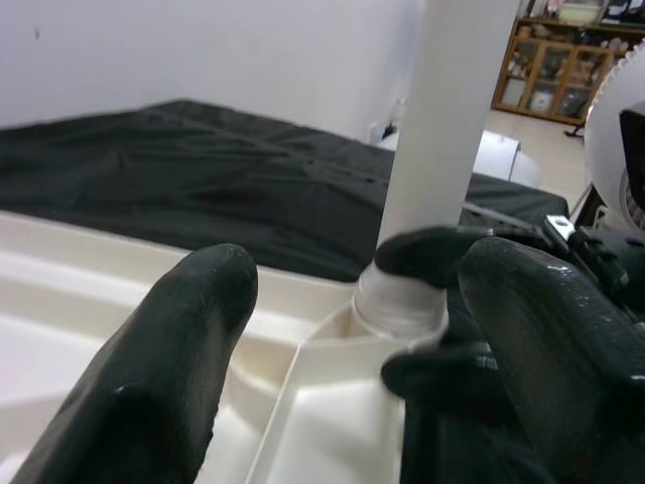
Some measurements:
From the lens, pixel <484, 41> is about 160 mm away.
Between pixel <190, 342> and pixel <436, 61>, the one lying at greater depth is pixel <436, 61>.
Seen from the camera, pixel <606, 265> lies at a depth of 168 mm.
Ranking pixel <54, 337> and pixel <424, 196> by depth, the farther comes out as pixel <54, 337>.
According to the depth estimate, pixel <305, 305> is 243 mm from the camera.
